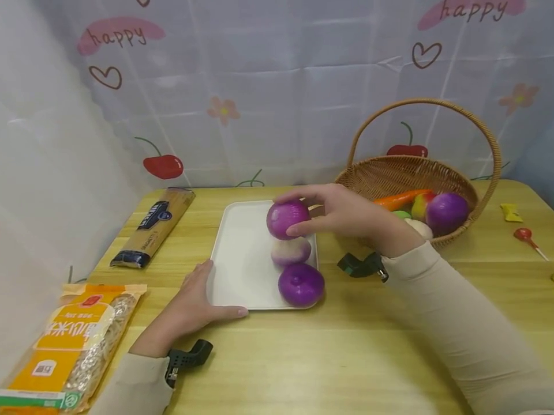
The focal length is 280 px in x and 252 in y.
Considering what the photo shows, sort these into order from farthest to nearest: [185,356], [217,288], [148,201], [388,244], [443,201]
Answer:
[148,201]
[217,288]
[443,201]
[185,356]
[388,244]

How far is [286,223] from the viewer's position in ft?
1.344

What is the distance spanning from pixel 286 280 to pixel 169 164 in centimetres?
47.5

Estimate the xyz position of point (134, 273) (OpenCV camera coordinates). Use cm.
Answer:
(-29.1, 15.2, 58.1)

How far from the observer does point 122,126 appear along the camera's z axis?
649 millimetres

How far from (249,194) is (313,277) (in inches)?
14.25

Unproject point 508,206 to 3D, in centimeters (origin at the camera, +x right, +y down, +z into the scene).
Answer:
(52.2, -0.2, 59.6)

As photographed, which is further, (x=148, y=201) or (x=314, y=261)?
(x=148, y=201)

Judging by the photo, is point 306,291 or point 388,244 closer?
point 388,244

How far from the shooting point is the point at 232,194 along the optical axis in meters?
0.760

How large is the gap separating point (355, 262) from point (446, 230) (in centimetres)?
23.0

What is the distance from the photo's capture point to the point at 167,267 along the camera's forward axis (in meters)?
0.591

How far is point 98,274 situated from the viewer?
23.28 inches

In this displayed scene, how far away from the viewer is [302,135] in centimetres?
64.7

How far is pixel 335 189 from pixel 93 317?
0.462 meters

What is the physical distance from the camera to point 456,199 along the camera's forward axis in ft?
1.553

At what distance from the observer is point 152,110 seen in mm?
621

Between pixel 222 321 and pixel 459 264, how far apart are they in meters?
0.457

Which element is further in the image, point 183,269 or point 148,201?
point 148,201

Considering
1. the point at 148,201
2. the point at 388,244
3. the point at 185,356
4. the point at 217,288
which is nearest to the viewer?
the point at 388,244

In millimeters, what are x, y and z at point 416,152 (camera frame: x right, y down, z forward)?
(333, -147, 643)

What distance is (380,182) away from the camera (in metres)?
0.633

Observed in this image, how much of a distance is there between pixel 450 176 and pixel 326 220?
0.364m
